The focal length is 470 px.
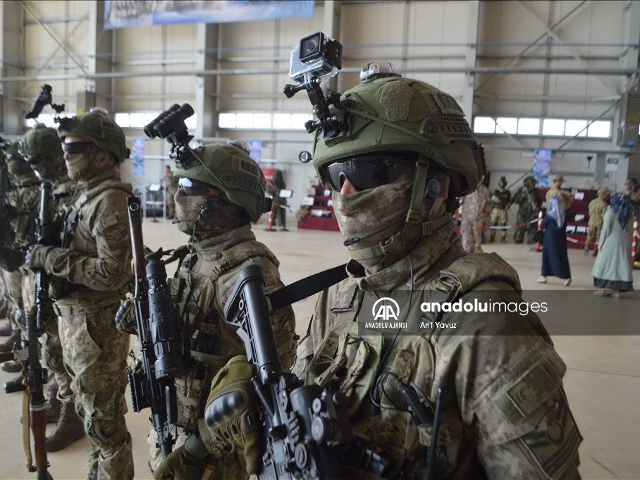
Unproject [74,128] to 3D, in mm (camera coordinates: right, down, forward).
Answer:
(-1746, -791, 3247)

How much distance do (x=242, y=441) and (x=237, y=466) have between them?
48.5 inches

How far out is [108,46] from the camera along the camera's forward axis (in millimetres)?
19368

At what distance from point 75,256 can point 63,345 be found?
60cm

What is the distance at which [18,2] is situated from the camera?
20548mm

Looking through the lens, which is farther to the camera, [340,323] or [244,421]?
[340,323]

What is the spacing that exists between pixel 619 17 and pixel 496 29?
144 inches

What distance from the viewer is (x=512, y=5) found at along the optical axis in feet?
52.3

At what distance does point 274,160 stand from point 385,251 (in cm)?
1736

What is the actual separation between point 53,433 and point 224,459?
1932 mm

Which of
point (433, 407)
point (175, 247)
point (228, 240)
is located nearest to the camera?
point (433, 407)

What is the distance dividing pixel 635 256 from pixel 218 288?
1211 centimetres

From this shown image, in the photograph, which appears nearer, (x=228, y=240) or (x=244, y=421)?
(x=244, y=421)

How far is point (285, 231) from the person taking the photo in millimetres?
14962

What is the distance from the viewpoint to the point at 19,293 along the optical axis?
472 centimetres

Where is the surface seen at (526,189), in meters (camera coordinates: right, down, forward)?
(6.50, -1.60, 14.94)

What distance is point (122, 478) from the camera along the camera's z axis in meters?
2.70

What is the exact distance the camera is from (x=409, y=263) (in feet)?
4.52

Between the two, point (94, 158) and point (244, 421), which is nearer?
point (244, 421)

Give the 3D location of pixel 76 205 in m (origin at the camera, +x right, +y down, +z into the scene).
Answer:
(-1.69, -0.24, 3.17)

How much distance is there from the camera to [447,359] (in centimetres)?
114

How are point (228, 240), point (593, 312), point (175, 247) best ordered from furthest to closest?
point (175, 247), point (593, 312), point (228, 240)

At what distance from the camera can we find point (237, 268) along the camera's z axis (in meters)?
2.36
